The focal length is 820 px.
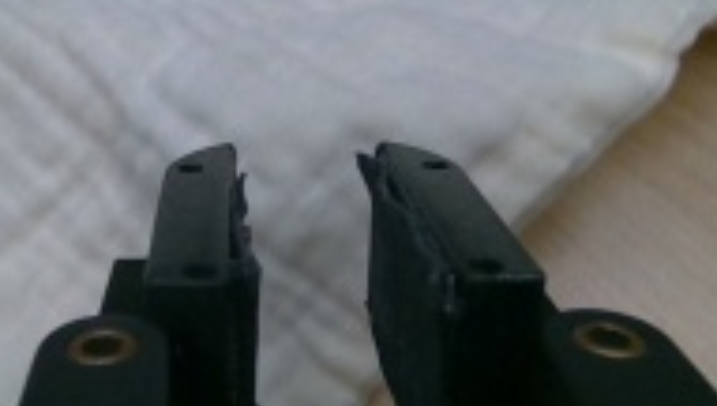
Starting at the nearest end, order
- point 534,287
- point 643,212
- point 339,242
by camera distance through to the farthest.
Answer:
point 534,287
point 339,242
point 643,212

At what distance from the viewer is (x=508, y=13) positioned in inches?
6.42

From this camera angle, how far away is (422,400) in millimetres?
80

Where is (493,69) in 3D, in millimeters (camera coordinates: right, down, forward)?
(23, -24, 147)

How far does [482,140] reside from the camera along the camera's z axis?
5.39 inches

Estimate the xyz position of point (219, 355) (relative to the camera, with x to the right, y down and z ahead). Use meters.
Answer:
(-0.012, 0.013, 0.071)

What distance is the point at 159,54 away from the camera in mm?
158

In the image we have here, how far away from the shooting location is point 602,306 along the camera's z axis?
5.67 inches

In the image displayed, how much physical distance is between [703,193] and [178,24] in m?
0.103

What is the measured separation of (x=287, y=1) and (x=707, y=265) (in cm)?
9.2

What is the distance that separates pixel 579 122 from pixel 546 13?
0.031 meters

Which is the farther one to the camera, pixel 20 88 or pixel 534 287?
pixel 20 88

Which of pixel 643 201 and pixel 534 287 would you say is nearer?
pixel 534 287

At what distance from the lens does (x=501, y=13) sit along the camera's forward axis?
163mm

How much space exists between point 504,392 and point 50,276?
3.75 inches

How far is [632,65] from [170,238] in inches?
4.07

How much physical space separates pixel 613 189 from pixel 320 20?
6.3 cm

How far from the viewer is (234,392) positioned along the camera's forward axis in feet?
0.241

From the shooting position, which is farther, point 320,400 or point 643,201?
point 643,201

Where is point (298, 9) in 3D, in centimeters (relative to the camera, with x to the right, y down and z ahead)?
(-1.3, -4.0, 16.7)

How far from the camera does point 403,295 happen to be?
0.085 m

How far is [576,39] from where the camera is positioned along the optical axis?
0.515ft

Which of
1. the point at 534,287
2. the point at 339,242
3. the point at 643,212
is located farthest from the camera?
the point at 643,212
